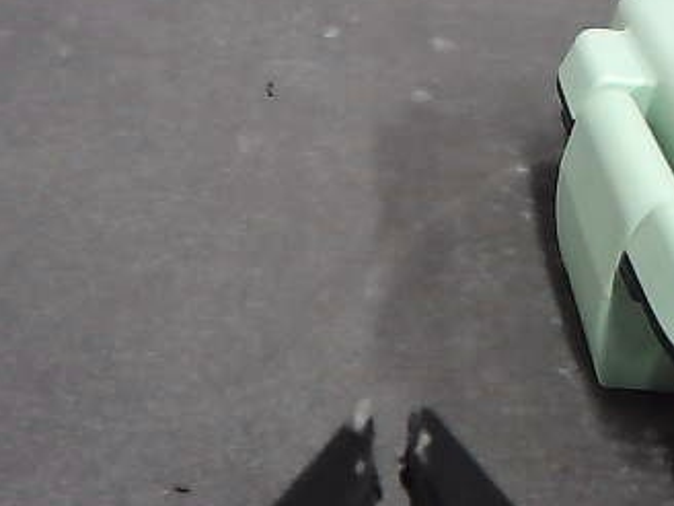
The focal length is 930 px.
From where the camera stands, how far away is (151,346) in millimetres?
304

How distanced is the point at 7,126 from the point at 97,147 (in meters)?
0.040

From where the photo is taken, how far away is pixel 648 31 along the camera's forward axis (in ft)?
1.124

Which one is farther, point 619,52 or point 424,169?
point 424,169

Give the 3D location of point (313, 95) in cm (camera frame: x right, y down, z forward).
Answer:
(-1.2, -7.8, 45.9)

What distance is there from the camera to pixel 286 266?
1.133 ft

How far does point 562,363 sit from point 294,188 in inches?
5.31

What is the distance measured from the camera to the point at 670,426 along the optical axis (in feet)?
0.973

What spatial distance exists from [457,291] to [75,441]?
0.143m

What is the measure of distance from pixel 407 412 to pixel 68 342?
10.9 centimetres

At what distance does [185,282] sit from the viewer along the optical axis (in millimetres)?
332

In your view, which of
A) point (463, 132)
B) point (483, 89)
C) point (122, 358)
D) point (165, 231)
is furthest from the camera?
point (483, 89)

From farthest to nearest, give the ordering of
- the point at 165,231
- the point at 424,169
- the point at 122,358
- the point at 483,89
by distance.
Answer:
1. the point at 483,89
2. the point at 424,169
3. the point at 165,231
4. the point at 122,358

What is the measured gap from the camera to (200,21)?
517mm

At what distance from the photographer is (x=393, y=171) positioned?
1.336ft

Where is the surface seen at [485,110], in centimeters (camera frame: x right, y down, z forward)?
(7.5, -7.2, 46.6)

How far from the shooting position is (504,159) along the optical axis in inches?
16.79

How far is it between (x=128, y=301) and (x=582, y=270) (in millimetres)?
155

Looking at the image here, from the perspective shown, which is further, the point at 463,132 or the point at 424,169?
the point at 463,132

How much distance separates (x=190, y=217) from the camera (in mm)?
364

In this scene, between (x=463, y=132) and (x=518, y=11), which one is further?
(x=518, y=11)

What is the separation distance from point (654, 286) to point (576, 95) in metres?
0.113

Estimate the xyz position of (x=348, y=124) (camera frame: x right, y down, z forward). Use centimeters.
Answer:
(0.5, -6.1, 43.8)
